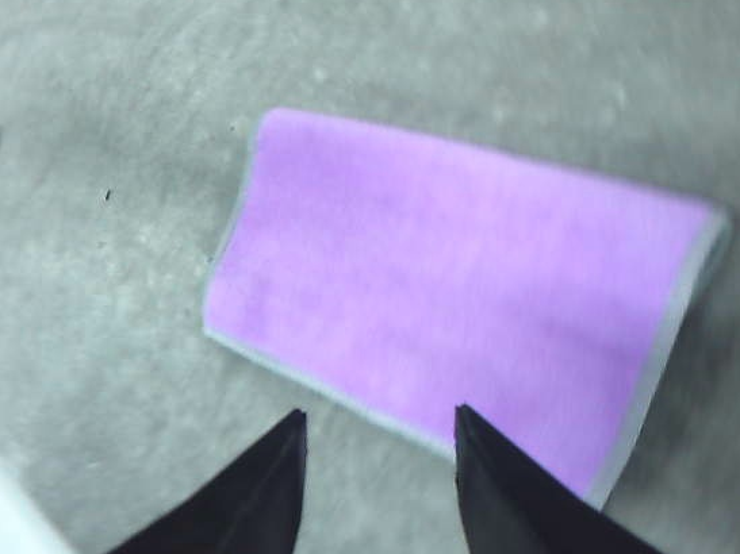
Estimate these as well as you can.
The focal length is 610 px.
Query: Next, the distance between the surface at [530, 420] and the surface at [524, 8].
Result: I get 19.8 cm.
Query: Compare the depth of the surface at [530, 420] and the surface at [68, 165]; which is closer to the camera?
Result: The surface at [530, 420], I think.
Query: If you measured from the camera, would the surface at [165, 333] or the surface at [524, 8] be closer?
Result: The nearer one is the surface at [524, 8].
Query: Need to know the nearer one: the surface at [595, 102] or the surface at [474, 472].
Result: The surface at [474, 472] is in front.
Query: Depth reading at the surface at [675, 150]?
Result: I'd estimate 23.7 cm.
